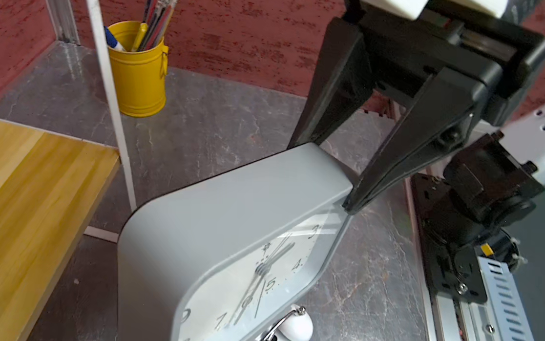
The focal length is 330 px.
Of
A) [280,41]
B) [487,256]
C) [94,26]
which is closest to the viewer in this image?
[94,26]

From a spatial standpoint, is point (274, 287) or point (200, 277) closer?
point (200, 277)

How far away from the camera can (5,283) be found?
19.8cm

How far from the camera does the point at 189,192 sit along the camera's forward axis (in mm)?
142

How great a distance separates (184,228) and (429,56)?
0.456ft

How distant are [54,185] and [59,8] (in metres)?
0.597

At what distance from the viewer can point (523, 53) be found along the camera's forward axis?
6.54 inches

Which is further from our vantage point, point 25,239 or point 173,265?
point 25,239

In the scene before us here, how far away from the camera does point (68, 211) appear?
0.798ft

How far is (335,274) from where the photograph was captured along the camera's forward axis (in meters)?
0.449

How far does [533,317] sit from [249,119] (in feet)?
1.575

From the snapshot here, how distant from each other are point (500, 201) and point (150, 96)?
50.3 cm

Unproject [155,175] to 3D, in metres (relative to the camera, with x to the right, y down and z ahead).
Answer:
(-0.183, 0.008, 0.487)

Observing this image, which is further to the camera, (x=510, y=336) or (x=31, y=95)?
(x=31, y=95)

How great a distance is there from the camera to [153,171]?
49.2 cm

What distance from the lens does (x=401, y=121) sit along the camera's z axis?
181mm

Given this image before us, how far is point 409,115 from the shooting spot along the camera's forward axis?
178 mm

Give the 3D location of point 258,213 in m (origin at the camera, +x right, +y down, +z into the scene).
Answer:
(-0.007, 0.018, 0.147)

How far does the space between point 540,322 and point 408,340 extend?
0.606ft

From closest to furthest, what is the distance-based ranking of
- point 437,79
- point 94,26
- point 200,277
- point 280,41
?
point 200,277, point 437,79, point 94,26, point 280,41

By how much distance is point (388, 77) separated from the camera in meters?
0.224

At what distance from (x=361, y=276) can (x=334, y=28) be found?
341mm

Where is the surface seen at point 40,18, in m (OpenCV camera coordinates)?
(-0.487, -0.298, 0.635)
